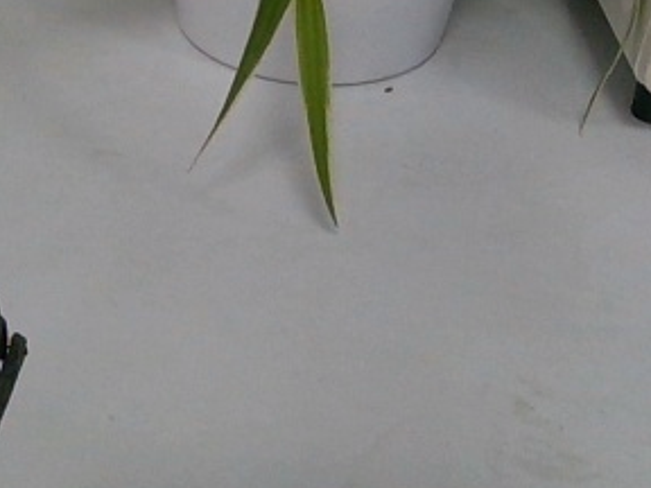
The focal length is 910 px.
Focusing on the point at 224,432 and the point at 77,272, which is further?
the point at 77,272

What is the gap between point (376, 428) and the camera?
0.273 meters

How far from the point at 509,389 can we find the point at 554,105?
0.189 metres

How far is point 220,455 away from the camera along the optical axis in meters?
0.260

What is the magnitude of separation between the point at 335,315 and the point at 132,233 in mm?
83

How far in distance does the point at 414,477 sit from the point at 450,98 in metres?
0.220

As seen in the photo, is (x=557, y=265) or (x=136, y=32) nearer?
(x=557, y=265)

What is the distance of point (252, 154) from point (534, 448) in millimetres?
170

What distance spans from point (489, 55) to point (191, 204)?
0.201 metres

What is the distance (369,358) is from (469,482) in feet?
0.170

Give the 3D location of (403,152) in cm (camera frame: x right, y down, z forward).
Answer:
(3.3, -4.0, 39.1)

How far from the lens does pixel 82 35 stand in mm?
452

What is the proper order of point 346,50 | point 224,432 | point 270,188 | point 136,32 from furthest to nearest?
point 136,32
point 346,50
point 270,188
point 224,432

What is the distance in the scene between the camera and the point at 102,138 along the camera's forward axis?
14.92 inches

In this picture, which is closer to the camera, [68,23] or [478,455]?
[478,455]

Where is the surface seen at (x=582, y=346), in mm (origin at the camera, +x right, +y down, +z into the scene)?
(85, 33, 309)

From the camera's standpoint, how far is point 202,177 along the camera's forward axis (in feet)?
1.191

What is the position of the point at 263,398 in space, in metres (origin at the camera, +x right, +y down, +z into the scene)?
(-0.019, 0.046, 0.277)

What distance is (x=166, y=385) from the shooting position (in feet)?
0.913

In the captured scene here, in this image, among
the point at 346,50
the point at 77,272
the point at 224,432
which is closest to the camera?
the point at 224,432

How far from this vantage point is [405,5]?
1.324 ft

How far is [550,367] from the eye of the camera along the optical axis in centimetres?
30.0

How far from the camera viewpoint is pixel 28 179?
1.155ft
